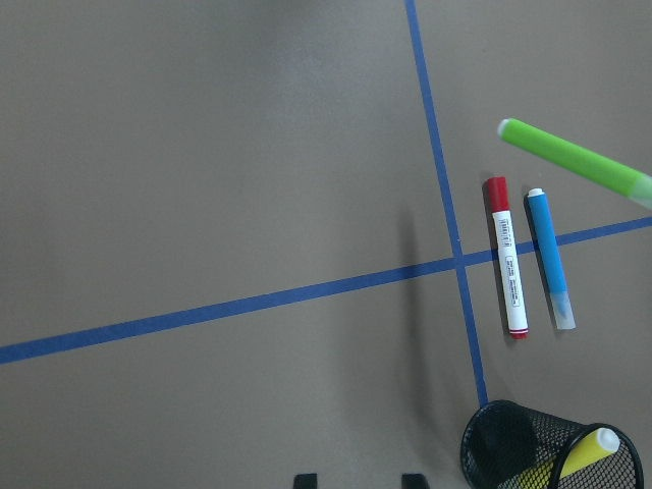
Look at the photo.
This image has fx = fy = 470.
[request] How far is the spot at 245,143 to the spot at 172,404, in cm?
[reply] approx. 18.6 centimeters
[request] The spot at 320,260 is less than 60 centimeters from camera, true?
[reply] yes
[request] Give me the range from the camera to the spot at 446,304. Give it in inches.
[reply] approx. 15.7 inches
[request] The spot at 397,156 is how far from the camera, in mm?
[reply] approx. 391 millimeters
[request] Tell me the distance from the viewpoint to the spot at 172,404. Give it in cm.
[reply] approx. 30.9 centimeters
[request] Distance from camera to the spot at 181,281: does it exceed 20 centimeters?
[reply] yes
